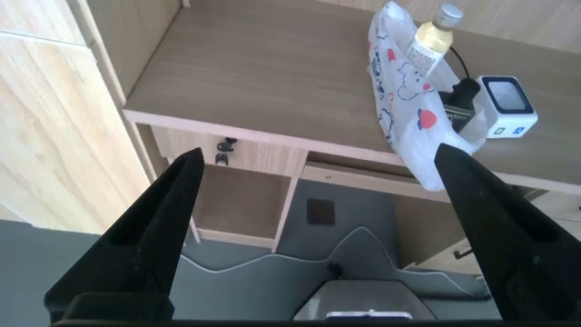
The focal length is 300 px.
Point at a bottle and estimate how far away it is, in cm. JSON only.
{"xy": [430, 44], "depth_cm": 50.0}
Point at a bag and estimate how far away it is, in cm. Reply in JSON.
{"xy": [416, 126], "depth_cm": 42.9}
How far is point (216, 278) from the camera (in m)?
1.023
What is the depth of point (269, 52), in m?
0.616
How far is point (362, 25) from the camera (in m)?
0.734
